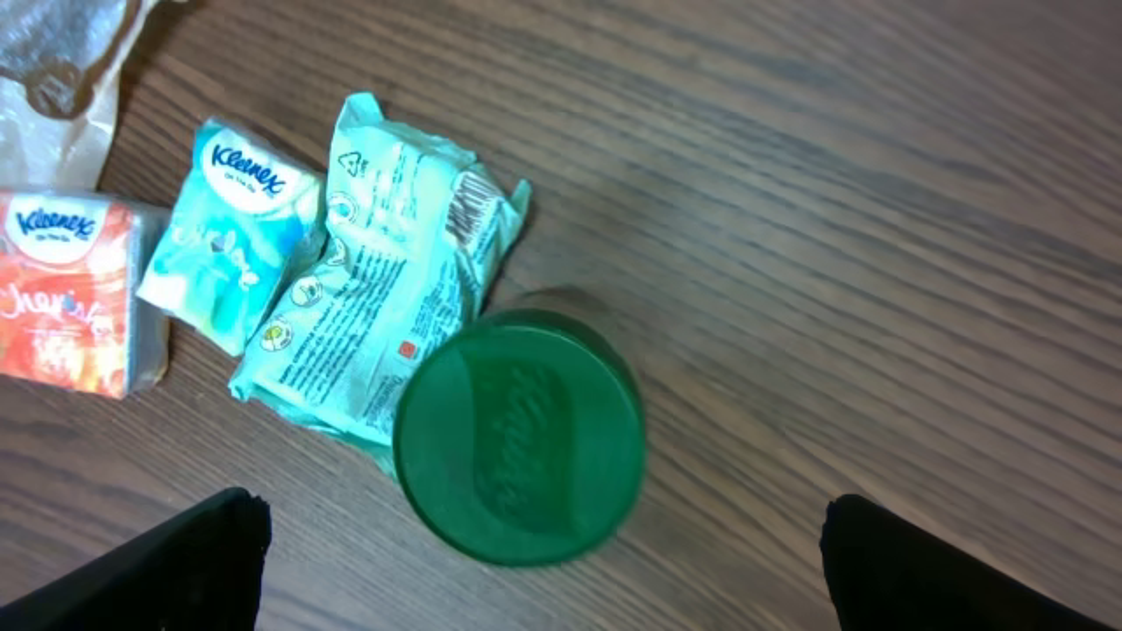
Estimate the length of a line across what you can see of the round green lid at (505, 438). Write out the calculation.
Physical span ≈ 6.4 cm
Opposite edges: (395, 438), (644, 438)
Span in the image = 644 - 395 = 249 px
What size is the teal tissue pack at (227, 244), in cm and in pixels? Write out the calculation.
Physical span ≈ 7.5 cm
Opposite edges: (182, 320), (282, 154)
Span in the image = sqrt((282 - 182)^2 + (320 - 154)^2) = 194 px
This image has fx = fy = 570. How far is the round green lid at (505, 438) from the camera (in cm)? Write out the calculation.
Distance from the camera = focal length * physical span / span in the image = 570 * 6.4 / 249 = 14.7 cm
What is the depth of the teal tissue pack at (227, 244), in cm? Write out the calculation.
Distance from the camera = focal length * physical span / span in the image = 570 * 7.5 / 194 = 22.0 cm
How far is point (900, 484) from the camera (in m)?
0.217
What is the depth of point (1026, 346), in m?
0.208
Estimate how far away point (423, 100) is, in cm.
22.2
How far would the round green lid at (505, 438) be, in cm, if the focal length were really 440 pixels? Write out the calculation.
Distance from the camera = focal length * physical span / span in the image = 440 * 6.4 / 249 = 11.3 cm
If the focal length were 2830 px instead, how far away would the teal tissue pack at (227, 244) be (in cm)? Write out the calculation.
Distance from the camera = focal length * physical span / span in the image = 2830 * 7.5 / 194 = 109.4 cm
